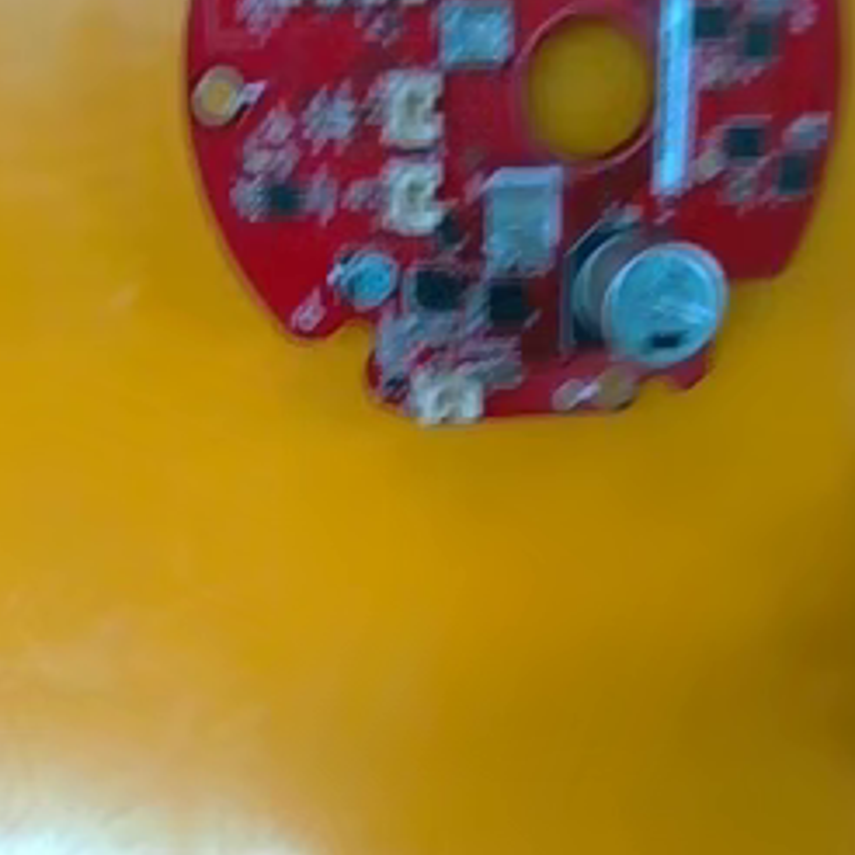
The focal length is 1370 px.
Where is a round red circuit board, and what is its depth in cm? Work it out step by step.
Pixel: (359, 64)
Endpoints: (190, 45), (835, 91)
Size in the image = √((835 − 190)² + (91 − 45)²) = 647 px
Actual size ≈ 8.9 cm
Depth = focal length × actual size / size in the image = 1370 × 8.9 / 647 = 18.8 cm
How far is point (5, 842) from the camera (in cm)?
23.6
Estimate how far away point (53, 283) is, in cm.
19.9
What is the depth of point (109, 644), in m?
0.222
